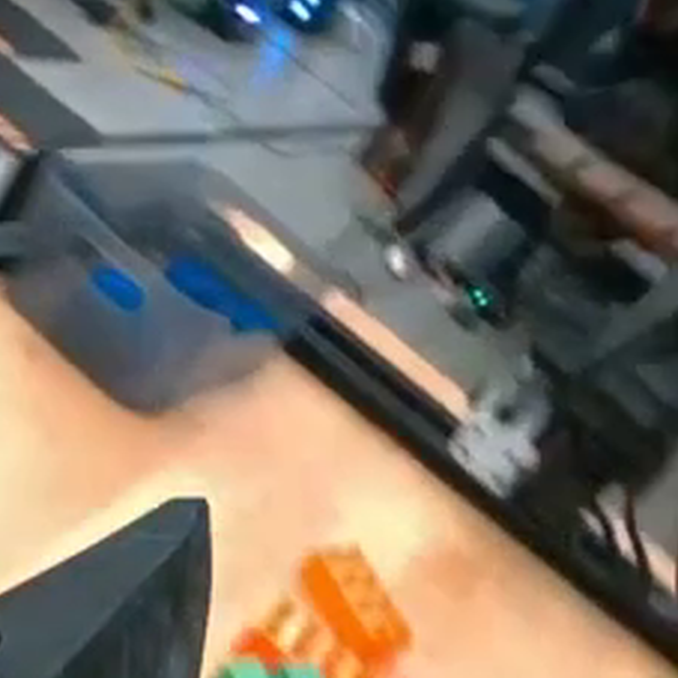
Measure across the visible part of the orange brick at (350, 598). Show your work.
Real span ≈ 6.8 cm
Opposite edges: (317, 552), (394, 659)
Apparent span = √((394 − 317)² + (659 − 552)²) = 132 px
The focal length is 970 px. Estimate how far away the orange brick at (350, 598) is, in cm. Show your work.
Depth = focal length × real span / apparent span = 970 × 6.8 / 132 = 50.0 cm
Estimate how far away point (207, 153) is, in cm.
358.5
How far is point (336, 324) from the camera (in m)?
0.775
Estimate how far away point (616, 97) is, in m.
0.330
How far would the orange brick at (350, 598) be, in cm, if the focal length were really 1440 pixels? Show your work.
Depth = focal length × real span / apparent span = 1440 × 6.8 / 132 = 74.2 cm
